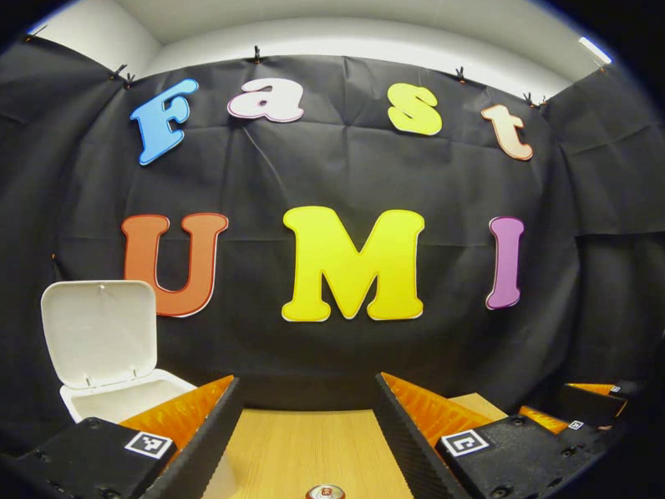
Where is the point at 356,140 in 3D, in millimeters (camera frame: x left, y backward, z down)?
(-69, -672, -339)

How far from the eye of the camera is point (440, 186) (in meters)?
0.65

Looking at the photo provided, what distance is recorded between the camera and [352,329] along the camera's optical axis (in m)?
0.58

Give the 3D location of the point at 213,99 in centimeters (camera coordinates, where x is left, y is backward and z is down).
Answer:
(35.6, -65.2, -54.6)

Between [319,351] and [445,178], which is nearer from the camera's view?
[319,351]

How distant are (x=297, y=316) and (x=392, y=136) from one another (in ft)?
1.97

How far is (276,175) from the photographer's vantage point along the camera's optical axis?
62.5 cm

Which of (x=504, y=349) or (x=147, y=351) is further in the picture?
(x=504, y=349)

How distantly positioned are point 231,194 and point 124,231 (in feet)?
1.06

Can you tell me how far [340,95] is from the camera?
70.0cm

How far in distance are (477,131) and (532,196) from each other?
0.933 feet

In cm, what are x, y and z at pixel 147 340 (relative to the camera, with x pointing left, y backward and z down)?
(29.2, -32.5, 15.9)

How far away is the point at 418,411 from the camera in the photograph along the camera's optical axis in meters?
0.09

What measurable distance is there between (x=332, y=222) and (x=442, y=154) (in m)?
0.41

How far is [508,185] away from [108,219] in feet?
3.79

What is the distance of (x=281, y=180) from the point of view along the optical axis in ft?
2.04

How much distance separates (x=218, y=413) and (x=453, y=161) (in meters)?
0.79

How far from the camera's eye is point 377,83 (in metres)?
0.73

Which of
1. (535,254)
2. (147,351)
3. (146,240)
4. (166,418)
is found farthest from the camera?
(535,254)

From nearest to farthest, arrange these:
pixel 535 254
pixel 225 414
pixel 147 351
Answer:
pixel 225 414
pixel 147 351
pixel 535 254

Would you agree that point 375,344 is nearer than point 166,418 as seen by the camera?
No

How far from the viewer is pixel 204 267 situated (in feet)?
1.86

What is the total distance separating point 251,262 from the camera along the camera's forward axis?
22.75 inches
